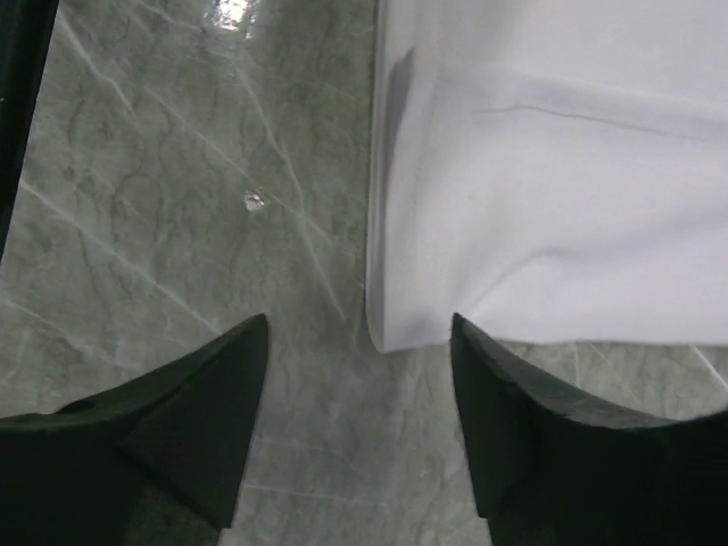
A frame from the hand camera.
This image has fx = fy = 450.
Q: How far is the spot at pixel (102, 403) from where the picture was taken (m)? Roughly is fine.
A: 0.08 m.
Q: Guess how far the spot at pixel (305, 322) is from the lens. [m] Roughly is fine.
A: 0.17 m.
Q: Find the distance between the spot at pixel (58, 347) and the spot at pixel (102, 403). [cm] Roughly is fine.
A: 11 cm.
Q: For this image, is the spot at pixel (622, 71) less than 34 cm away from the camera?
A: Yes.
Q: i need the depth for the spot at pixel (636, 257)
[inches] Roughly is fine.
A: 7 in.
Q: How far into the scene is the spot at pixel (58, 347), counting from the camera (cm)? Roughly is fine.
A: 16 cm.
